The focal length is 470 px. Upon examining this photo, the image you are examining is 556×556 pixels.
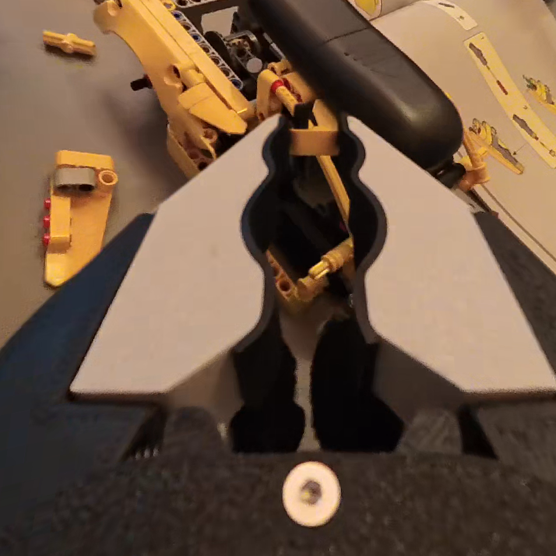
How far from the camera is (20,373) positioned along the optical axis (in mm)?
74

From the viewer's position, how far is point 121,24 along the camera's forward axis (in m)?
0.20

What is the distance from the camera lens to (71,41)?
23.2cm

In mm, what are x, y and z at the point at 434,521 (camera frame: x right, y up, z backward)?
(16, -23, -53)

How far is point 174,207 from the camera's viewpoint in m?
0.10

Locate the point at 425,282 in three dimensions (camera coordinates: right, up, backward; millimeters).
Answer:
(25, 0, -80)

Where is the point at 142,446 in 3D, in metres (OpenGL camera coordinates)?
(-0.017, -0.020, -0.068)

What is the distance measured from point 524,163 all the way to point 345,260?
0.17m

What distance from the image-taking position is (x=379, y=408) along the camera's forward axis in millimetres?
196

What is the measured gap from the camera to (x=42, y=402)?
71 millimetres

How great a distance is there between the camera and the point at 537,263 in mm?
81

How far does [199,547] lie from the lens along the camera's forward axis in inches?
2.12

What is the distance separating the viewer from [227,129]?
0.18 m
